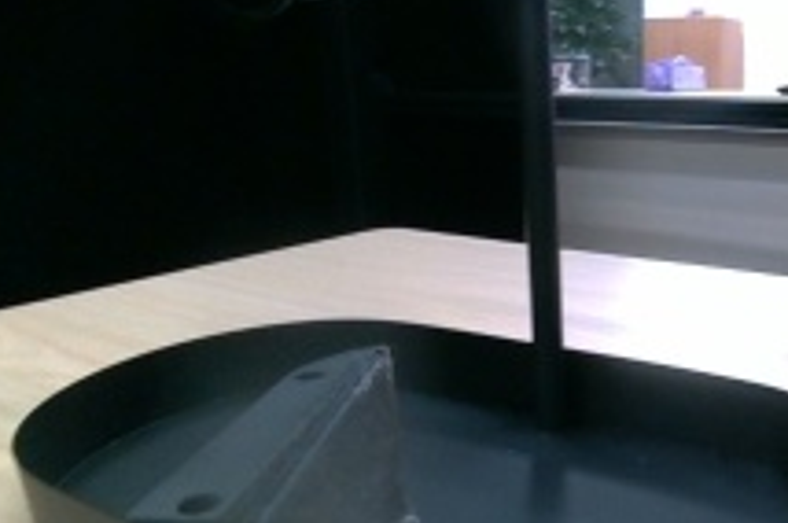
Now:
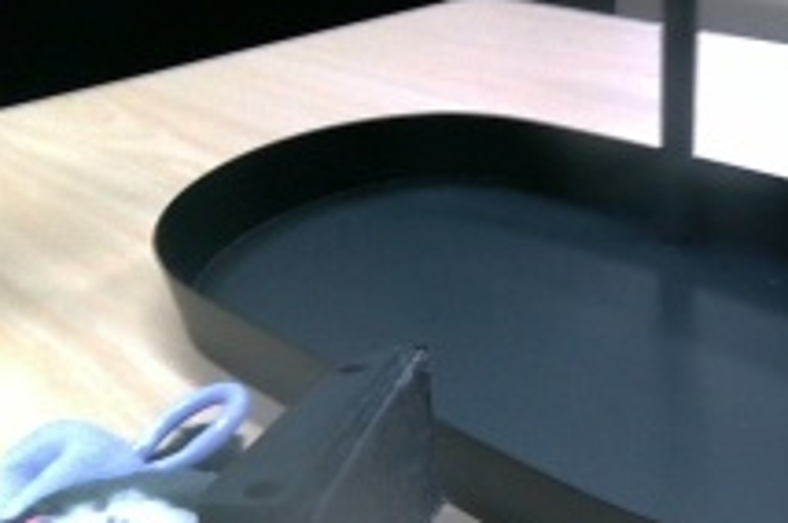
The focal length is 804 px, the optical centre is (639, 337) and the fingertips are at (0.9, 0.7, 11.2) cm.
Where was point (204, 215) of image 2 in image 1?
[73, 420]
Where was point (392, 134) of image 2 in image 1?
[276, 340]
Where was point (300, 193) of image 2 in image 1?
[179, 400]
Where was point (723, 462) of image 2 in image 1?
out of view
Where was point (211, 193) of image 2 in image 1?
[82, 399]
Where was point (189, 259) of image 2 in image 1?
[53, 462]
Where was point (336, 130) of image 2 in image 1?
[220, 337]
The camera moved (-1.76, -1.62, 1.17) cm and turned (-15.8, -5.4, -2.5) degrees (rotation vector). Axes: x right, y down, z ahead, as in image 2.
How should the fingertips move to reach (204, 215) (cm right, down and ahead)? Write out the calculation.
Same point in image 1: (73, 420)
Lens distortion: small
Without the rotation = (73, 420) rotated by (15.8, 5.4, 2.5) degrees = (175, 176)
Parallax in y = 176 - 215 = -39 px
Pixels from centre = 176 - 337 = -161 px
Depth = (focal length * move down - pixels from centre * move ahead) / parallax = (804 * (-1.62) - (-161) * 1.17) / (-39) = (-1302.48 - (-188.37)) / (-39) = -1114.11 / (-39) = 28.6 cm
Right of the camera ~ -15.7 cm
Down from the camera ~ -4.4 cm
From the fingertips = (right, down, depth) - fingertips = (-15.7, -4.4, 28.6) - (0.9, 0.7, 11.2) = (-16.6, -5.1, 17.4) cm
Between the fingers? no
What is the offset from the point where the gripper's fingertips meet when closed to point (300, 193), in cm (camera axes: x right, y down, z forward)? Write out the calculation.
Same point in image 1: (179, 400)
Lens distortion: small
Without the rotation = (179, 400) rotated by (15.8, 5.4, 2.5) degrees = (270, 160)
Parallax in y = 160 - 193 = -33 px
Pixels from centre = 160 - 337 = -177 px
Depth = (focal length * move down - pixels from centre * move ahead) / parallax = (804 * (-1.62) - (-177) * 1.17) / (-33) = (-1302.48 - (-207.09)) / (-33) = -1095.39 / (-33) = 33.2 cm
Right of the camera = (x - centre x) * depth / focal length = (300 - 639) * 33.2 / 804 = -14.0 cm
Down from the camera = (y - centre y) * depth / focal length = (193 - 337) * 33.2 / 804 = -5.9 cm
From the fingertips = (right, down, depth) - fingertips = (-14.0, -5.9, 33.2) - (0.9, 0.7, 11.2) = (-14.9, -6.6, 22.0) cm
Between the fingers? no
